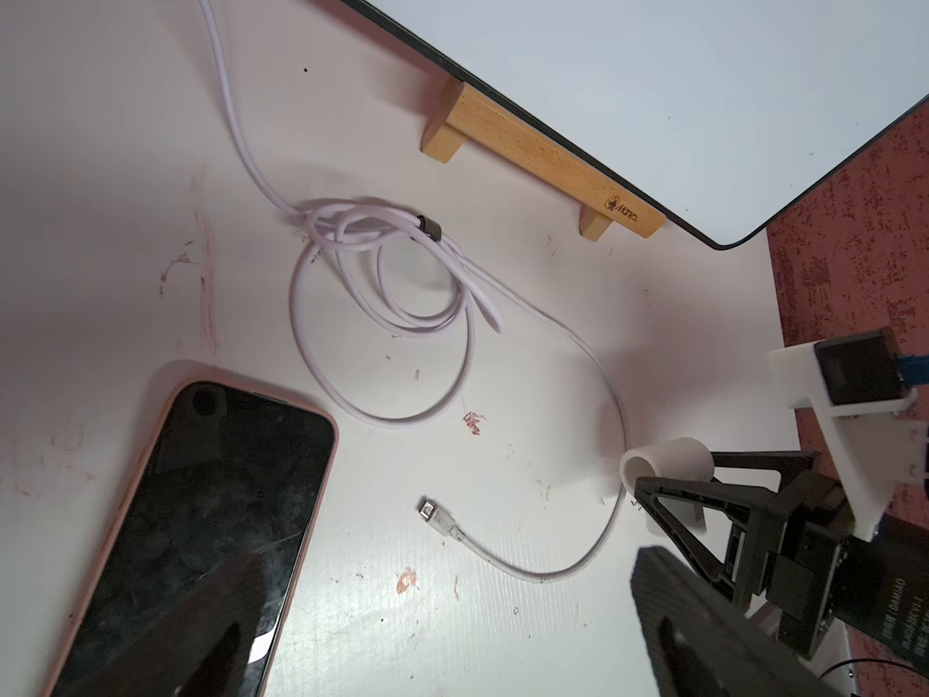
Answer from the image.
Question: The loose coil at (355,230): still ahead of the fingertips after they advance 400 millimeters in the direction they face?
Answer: No

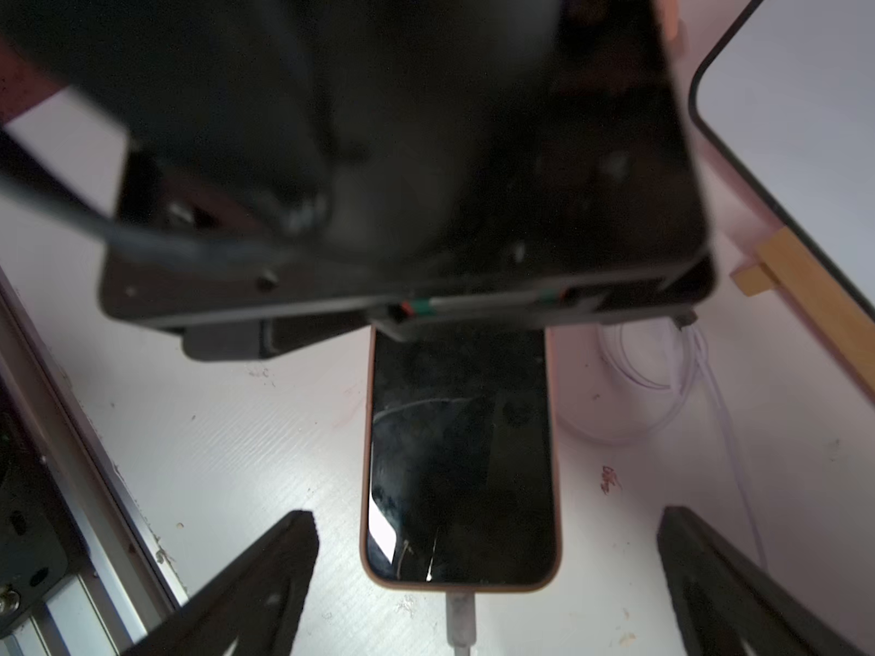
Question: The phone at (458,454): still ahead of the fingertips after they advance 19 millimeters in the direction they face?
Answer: Yes

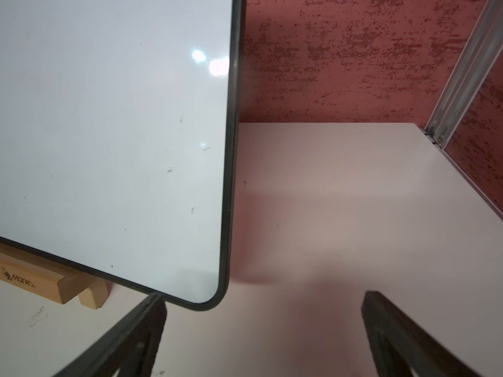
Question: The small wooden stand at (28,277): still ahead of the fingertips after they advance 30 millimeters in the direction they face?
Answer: Yes

